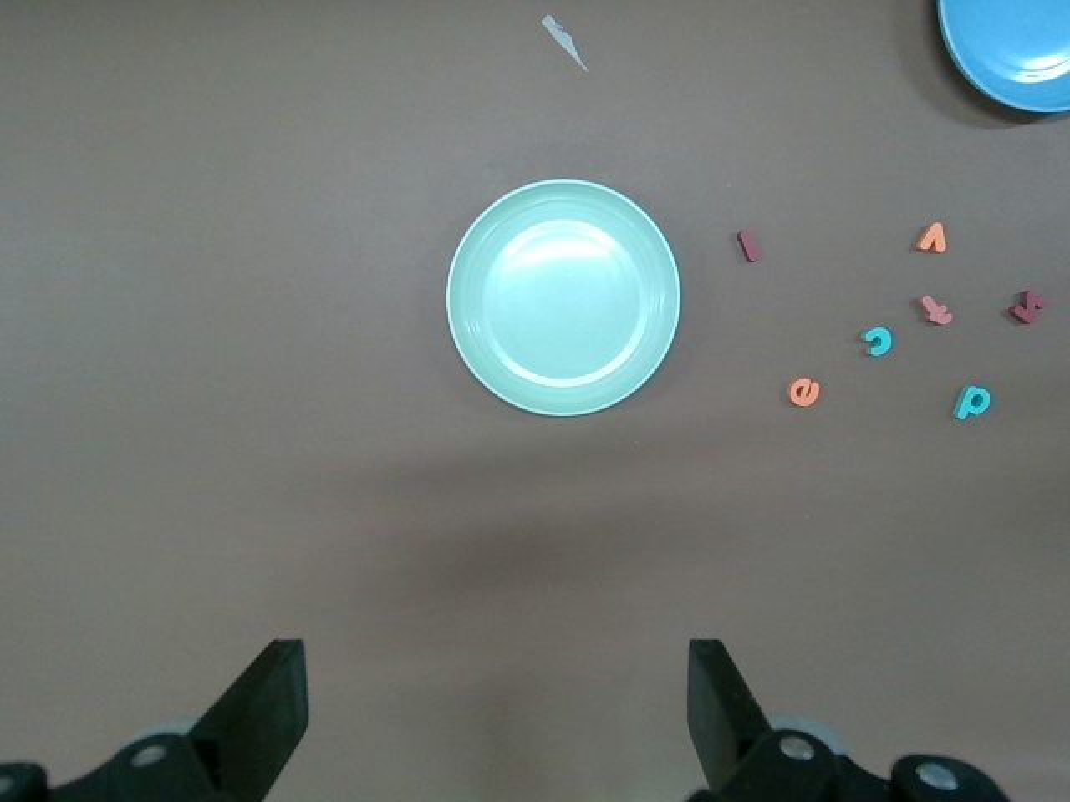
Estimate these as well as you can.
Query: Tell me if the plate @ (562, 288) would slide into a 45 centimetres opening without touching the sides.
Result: yes
